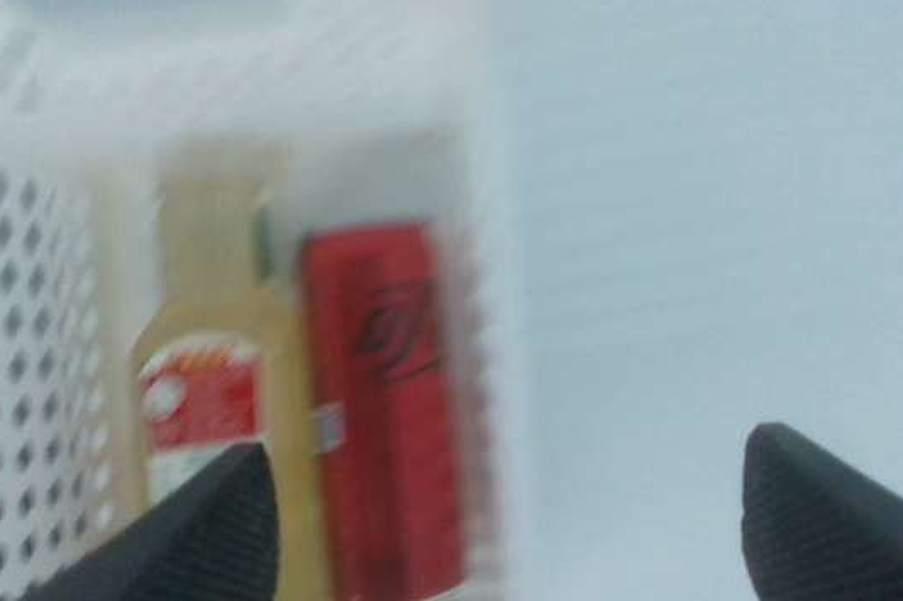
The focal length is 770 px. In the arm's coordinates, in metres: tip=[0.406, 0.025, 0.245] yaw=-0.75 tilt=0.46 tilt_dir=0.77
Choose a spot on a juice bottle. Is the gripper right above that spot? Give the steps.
Juice bottle: at (204, 381)
Going straight down, the gripper lands at: (492, 413)
Offset right in the picture ≈ -0.096 m
Offset up in the picture ≈ 0.018 m
Picture right, in the arm's axes = (cos(yaw), sin(yaw)) = (cos(-0.75), sin(-0.75)) = (0.732, -0.682)
Picture up, in the arm's axes = (-sin(yaw), cos(yaw)) = (0.682, 0.732)
Move = offset right × picture right + offset up × picture up = -0.096 × (0.732, -0.682) + 0.018 × (0.682, 0.732) = (-0.058, 0.079) m
Goal = tip + move = (0.406, 0.025) + (-0.058, 0.079) = (0.348, 0.104) m
Distance to move = √((-0.058)² + 0.079²) = 0.098 m
Lined up (within 0.02 m)? 0.098 ≥ 0.02, so no
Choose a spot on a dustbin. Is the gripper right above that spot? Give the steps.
Dustbin: at (19, 330)
Going straight down, the gripper lands at: (492, 413)
Offset right in the picture ≈ -0.165 m
Offset up in the picture ≈ 0.038 m
Picture right, in the arm's axes = (cos(yaw), sin(yaw)) = (cos(-0.75), sin(-0.75)) = (0.732, -0.682)
Picture up, in the arm's axes = (-sin(yaw), cos(yaw)) = (0.682, 0.732)
Move = offset right × picture right + offset up × picture up = -0.165 × (0.732, -0.682) + 0.038 × (0.682, 0.732) = (-0.095, 0.140) m
Goal = tip + move = (0.406, 0.025) + (-0.095, 0.140) = (0.311, 0.165) m
Distance to move = √((-0.095)² + 0.140²) = 0.169 m
Lined up (within 0.02 m)? 0.169 ≥ 0.02, so no
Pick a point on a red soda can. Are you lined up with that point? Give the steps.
Red soda can: at (380, 434)
Going straight down, the gripper lands at: (492, 413)
Offset right in the picture ≈ -0.040 m
Offset up in the picture ≈ -0.002 m
Picture right, in the arm's axes = (cos(yaw), sin(yaw)) = (cos(-0.75), sin(-0.75)) = (0.732, -0.682)
Picture up, in the arm's axes = (-sin(yaw), cos(yaw)) = (0.682, 0.732)
Move = offset right × picture right + offset up × picture up = -0.040 × (0.732, -0.682) + (-0.002) × (0.682, 0.732) = (-0.031, 0.026) m
Goal = tip + move = (0.406, 0.025) + (-0.031, 0.026) = (0.375, 0.051) m
Distance to move = √((-0.031)² + 0.026²) = 0.040 m
Lined up (within 0.02 m)? 0.040 ≥ 0.02, so no
